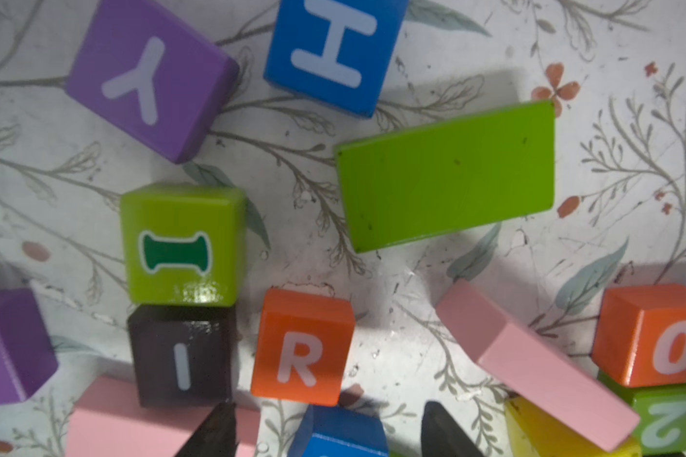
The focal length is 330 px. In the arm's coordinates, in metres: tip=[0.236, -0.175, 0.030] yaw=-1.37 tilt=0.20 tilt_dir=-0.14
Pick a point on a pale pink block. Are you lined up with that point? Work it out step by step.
Pale pink block: pixel (499, 341)
Spot straight below the gripper: (334, 387)
Gap right in the image ~ 0.046 m
Gap up in the image ~ 0.021 m
Image right, in the arm's axes = (cos(yaw), sin(yaw)) = (cos(-1.37), sin(-1.37)) = (0.199, -0.980)
Image up, in the arm's axes = (-sin(yaw), cos(yaw)) = (0.980, 0.199)
Move = gap right * image right + gap up * image up = 0.046 * (0.199, -0.980) + 0.021 * (0.980, 0.199) = (0.030, -0.041) m
New position = tip + move = (0.236, -0.175) + (0.030, -0.041) = (0.266, -0.216) m
Distance to move = sqrt(0.030**2 + (-0.041)**2) = 0.051 m
Lined up (within 0.02 m)? 0.051 >= 0.02, so no
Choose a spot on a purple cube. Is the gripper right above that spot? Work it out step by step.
Purple cube: pixel (153, 76)
Spot straight below the gripper: (334, 387)
Gap right in the image ~ -0.044 m
Gap up in the image ~ 0.088 m
Image right, in the arm's axes = (cos(yaw), sin(yaw)) = (cos(-1.37), sin(-1.37)) = (0.199, -0.980)
Image up, in the arm's axes = (-sin(yaw), cos(yaw)) = (0.980, 0.199)
Move = gap right * image right + gap up * image up = -0.044 * (0.199, -0.980) + 0.088 * (0.980, 0.199) = (0.077, 0.061) m
New position = tip + move = (0.236, -0.175) + (0.077, 0.061) = (0.313, -0.114) m
Distance to move = sqrt(0.077**2 + 0.061**2) = 0.098 m
Lined up (within 0.02 m)? 0.098 >= 0.02, so no
